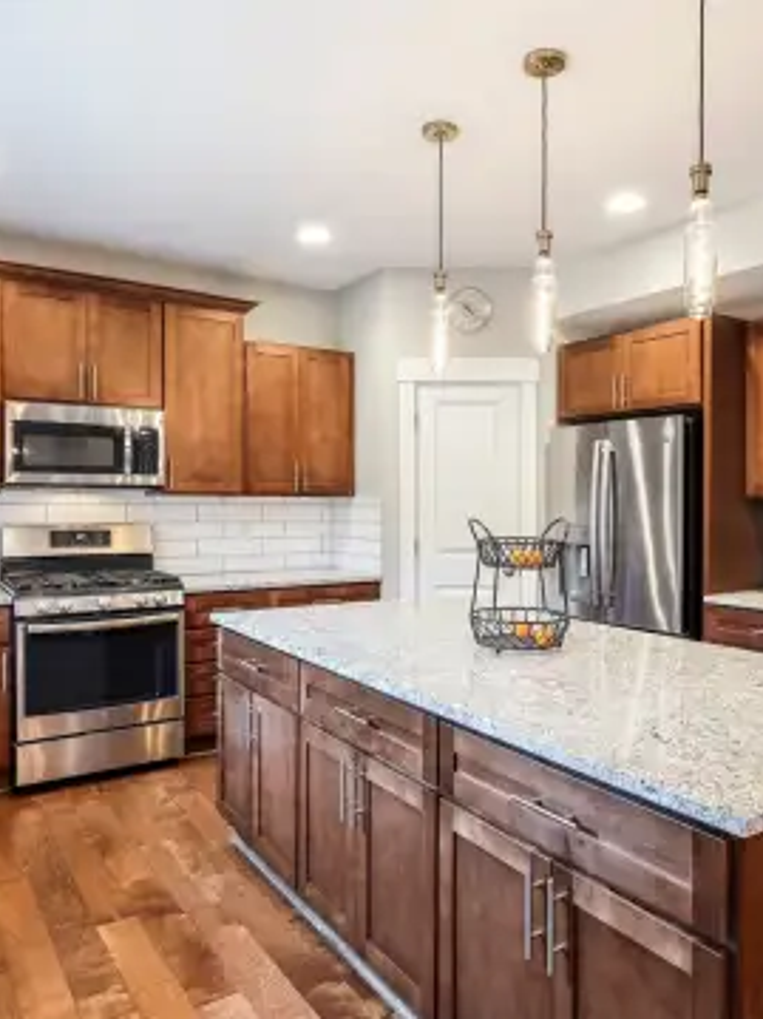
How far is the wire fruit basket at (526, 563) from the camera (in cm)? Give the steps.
Endpoints: (552, 520), (551, 650)
Actual size ≈ 36.8 cm
Apparent size = √((552 − 551)² + (650 − 520)²) = 130 px
Focal length ≈ 840 px
Depth = focal length × actual size ÷ apparent size = 840 × 36.8 ÷ 130 = 237.8 cm
